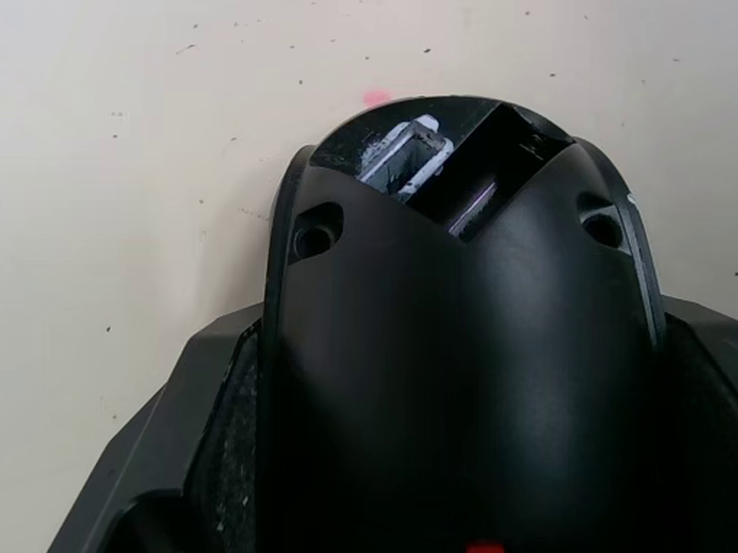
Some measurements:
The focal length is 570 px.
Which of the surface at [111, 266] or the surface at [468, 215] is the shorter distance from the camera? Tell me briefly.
Looks like the surface at [468, 215].

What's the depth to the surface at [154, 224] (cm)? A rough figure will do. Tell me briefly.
I'd estimate 12cm.

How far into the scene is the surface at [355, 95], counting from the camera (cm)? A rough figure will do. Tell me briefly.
About 13cm from the camera.

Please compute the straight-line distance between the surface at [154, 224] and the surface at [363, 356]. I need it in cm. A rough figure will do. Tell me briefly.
~7cm

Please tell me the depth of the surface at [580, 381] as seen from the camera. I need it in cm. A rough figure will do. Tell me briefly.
7cm, roughly.

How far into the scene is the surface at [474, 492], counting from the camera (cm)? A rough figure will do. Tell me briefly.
Somewhere near 7cm.

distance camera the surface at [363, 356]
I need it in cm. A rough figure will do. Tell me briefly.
Depth: 8cm.

